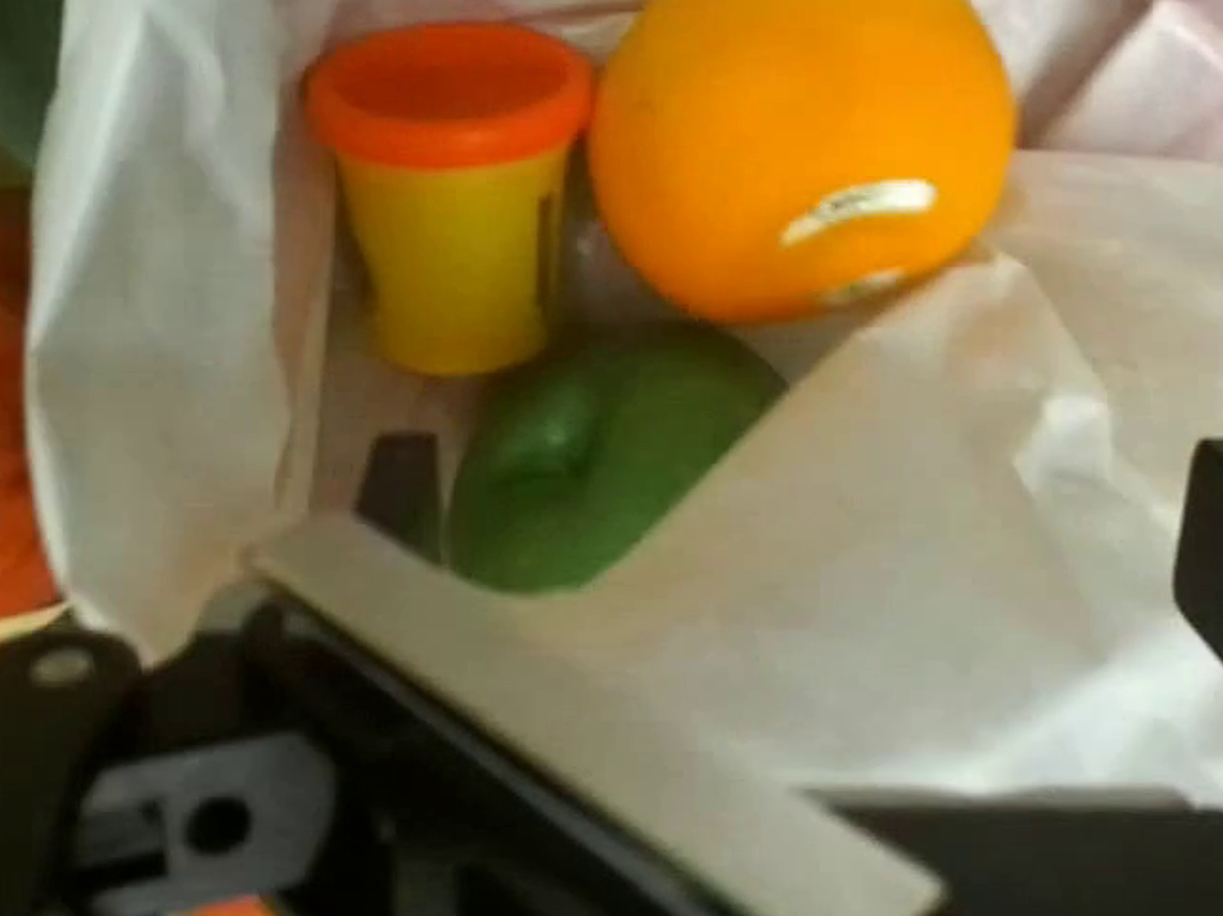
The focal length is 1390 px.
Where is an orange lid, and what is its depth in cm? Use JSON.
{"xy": [459, 95], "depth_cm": 24.8}
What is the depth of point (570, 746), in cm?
8.9
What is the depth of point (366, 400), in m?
0.281
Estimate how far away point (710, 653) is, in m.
0.182
